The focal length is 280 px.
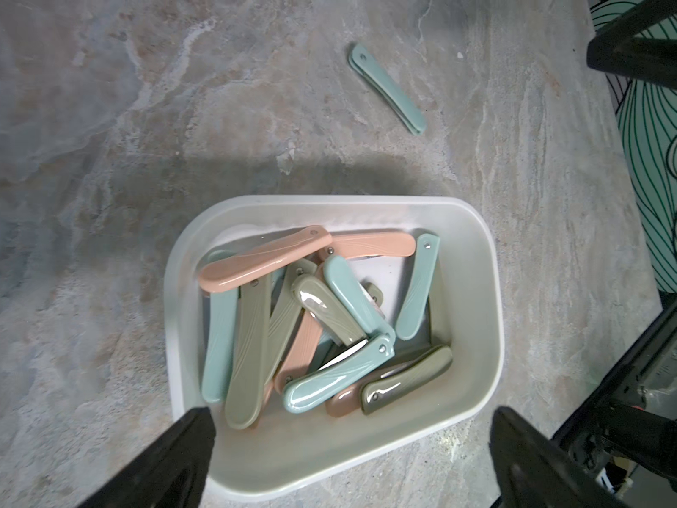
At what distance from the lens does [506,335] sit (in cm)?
32.8

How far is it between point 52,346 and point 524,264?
1.456ft

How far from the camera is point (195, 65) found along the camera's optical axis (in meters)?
0.222

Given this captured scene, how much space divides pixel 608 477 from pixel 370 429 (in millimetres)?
423

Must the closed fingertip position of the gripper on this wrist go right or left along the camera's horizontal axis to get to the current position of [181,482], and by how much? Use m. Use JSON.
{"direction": "left", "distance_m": 0.047}

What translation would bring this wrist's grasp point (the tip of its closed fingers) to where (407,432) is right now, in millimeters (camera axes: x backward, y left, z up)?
(-106, -46, -67)

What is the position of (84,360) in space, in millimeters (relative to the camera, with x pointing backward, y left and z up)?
(-185, 162, -63)

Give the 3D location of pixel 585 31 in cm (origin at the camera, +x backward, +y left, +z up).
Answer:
(-43.7, -38.6, 32.6)

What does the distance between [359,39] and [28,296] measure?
0.319 metres

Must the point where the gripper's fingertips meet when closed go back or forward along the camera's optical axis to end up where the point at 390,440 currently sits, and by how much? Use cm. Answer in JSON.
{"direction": "forward", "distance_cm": 9.9}

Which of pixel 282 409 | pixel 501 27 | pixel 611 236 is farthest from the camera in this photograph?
pixel 611 236

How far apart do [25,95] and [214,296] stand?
16.2 cm

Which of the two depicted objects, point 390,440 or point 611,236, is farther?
point 611,236

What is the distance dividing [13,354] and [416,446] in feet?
1.024

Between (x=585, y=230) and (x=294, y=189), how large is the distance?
42.9 centimetres

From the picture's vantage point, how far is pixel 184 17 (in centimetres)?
22.2

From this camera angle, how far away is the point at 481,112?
0.334m

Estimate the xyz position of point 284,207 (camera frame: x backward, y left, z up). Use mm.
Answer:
(-179, 33, 27)

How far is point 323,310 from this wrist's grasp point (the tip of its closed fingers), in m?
0.126

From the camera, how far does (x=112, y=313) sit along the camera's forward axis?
0.631ft

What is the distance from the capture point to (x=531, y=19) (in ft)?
1.259

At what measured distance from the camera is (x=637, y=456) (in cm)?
33.7

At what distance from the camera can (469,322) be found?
262 mm

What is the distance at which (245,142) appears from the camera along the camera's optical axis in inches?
9.15

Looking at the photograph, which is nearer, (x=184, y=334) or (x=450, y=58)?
(x=184, y=334)

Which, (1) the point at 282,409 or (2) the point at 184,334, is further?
(1) the point at 282,409

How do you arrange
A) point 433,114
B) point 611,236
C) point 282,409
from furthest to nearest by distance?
point 611,236
point 433,114
point 282,409
